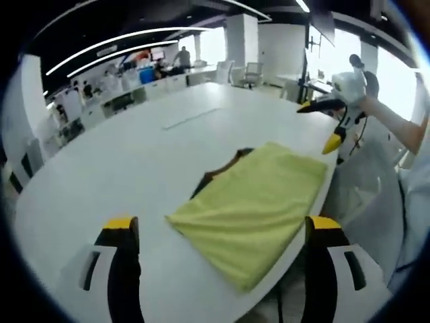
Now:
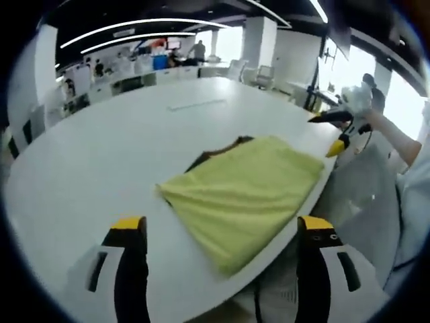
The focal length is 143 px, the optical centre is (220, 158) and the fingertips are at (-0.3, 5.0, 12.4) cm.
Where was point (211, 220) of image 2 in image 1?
[224, 244]
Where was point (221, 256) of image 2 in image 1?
[239, 276]
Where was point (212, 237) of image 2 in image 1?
[228, 260]
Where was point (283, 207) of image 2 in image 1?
[290, 219]
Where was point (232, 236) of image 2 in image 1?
[246, 256]
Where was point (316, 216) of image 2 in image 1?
[325, 216]
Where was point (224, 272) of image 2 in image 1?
[244, 290]
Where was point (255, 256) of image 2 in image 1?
[269, 270]
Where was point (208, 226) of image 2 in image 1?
[222, 250]
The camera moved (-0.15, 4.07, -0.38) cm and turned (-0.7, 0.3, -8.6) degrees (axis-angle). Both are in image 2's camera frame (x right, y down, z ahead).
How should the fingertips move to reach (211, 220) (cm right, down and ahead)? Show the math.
Match in image 1: (224, 244)
Lens distortion: too large to triangulate
Estimated depth ≈ 21.0 cm
Right of the camera ≈ -1.4 cm
Down from the camera ≈ 9.8 cm
From the fingertips = (right, down, depth) − fingertips = (-1.4, 9.8, 21.0) − (-0.3, 5.0, 12.4) = (-1.1, 4.8, 8.6) cm
Would the fingertips close on that exact spot? no
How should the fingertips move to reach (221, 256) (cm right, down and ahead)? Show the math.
Match in image 1: (239, 276)
Lens distortion: too large to triangulate
Estimated depth ≈ 16.8 cm
Right of the camera ≈ 0.2 cm
Down from the camera ≈ 13.9 cm
From the fingertips = (right, down, depth) − fingertips = (0.2, 13.9, 16.8) − (-0.3, 5.0, 12.4) = (0.5, 8.9, 4.4) cm
Would the fingertips close on that exact spot? no
